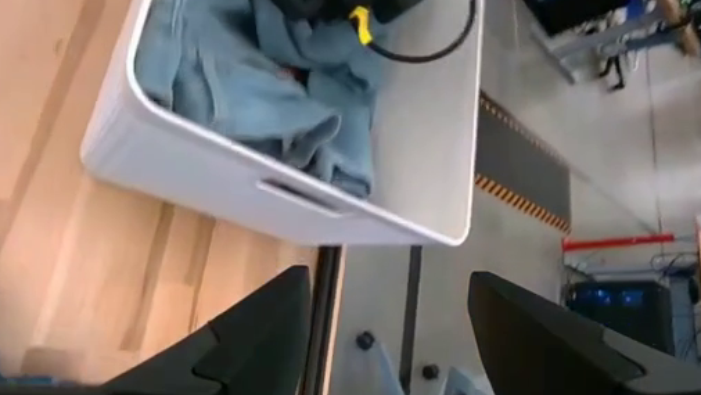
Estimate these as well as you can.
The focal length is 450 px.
**Question:** Let me know whether the point at (85, 308) is farther from the camera than 0.6 metres.
Options: Yes | No
**Answer:** No

**Question:** Is the gap between the camera and the point at (118, 244) smaller than 0.89 metres?
Options: Yes | No
**Answer:** Yes

**Question:** Which one's further back, the point at (419, 178) or the point at (673, 236)?
Options: the point at (419, 178) | the point at (673, 236)
**Answer:** the point at (673, 236)

**Question:** What's the difference between how far the point at (662, 114) is and how far the point at (629, 178) is from the camera?
Options: 0.66 metres | 0.97 metres
**Answer:** 0.97 metres

